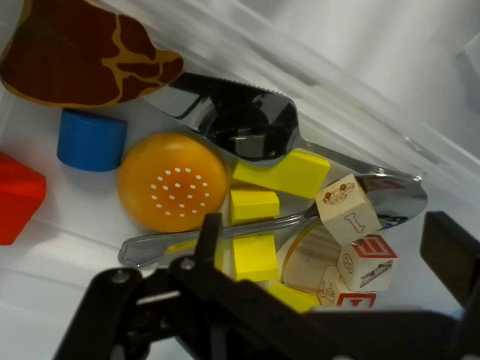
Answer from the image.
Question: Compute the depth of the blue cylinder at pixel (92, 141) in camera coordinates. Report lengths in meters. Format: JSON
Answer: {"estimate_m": 0.216}

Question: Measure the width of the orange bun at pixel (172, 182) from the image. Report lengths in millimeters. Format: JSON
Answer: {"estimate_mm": 70}

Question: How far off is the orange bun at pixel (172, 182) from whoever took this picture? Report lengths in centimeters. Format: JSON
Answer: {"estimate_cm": 23.3}

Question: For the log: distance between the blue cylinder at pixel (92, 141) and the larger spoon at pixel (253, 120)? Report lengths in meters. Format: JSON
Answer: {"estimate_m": 0.095}

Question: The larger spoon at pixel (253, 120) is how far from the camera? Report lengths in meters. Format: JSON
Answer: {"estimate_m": 0.227}

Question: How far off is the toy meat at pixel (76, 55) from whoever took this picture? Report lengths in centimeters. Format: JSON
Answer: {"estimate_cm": 19.5}

